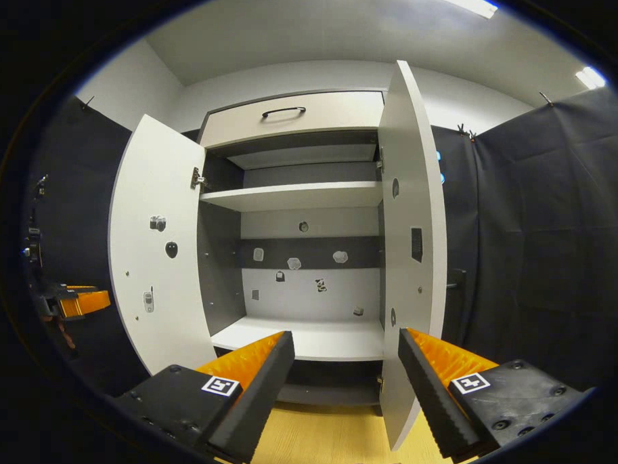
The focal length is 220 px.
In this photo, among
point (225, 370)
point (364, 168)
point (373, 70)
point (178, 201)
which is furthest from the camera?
point (373, 70)

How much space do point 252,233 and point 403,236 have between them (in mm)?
605

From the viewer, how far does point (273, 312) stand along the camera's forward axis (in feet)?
2.485

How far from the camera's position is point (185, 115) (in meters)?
1.302

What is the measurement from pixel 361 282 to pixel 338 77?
1.715 m

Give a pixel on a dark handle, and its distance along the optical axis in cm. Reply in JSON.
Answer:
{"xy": [282, 111], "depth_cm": 48.6}

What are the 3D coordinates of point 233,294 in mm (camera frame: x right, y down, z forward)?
(-263, 234, 685)

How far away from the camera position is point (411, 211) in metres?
0.244

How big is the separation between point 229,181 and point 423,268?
2.140 ft

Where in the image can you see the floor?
[316,440]

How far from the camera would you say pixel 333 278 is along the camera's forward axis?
2.440 ft

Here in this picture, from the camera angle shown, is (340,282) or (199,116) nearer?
(340,282)

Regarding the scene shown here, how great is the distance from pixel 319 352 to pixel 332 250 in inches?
15.63

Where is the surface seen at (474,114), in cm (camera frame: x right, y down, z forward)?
(109.2, -95.3, 98.0)

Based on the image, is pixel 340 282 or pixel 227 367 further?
pixel 340 282

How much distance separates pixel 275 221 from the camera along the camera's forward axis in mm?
779

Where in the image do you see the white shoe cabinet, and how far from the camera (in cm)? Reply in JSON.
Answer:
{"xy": [302, 196], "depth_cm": 54.5}

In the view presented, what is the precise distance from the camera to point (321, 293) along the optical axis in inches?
29.30

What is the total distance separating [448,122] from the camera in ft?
3.220

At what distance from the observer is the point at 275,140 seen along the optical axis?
1.693 feet
